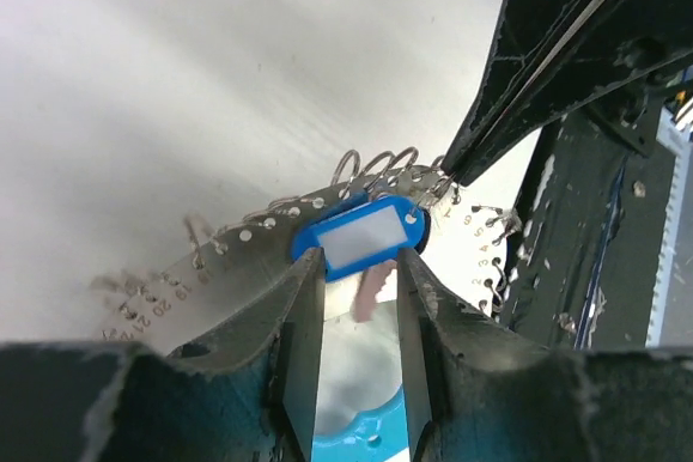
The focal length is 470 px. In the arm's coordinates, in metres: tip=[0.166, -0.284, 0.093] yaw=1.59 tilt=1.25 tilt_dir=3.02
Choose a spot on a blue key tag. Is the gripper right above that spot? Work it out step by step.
Blue key tag: pixel (365, 236)
Going straight down, the gripper lands at: (342, 265)
Offset right in the picture ≈ 0.006 m
Offset up in the picture ≈ 0.010 m
Picture right, in the arm's axes = (cos(yaw), sin(yaw)) = (cos(1.59), sin(1.59)) = (-0.019, 1.000)
Picture up, in the arm's axes = (-sin(yaw), cos(yaw)) = (-1.000, -0.019)
Move = offset right * picture right + offset up * picture up = 0.006 * (-0.019, 1.000) + 0.010 * (-1.000, -0.019) = (-0.010, 0.006) m
New position = tip + move = (0.166, -0.284) + (-0.010, 0.006) = (0.156, -0.278) m
Distance to move = sqrt((-0.010)^2 + 0.006^2) = 0.012 m
Lined up (within 0.02 m)? 0.012 < 0.02, so yes
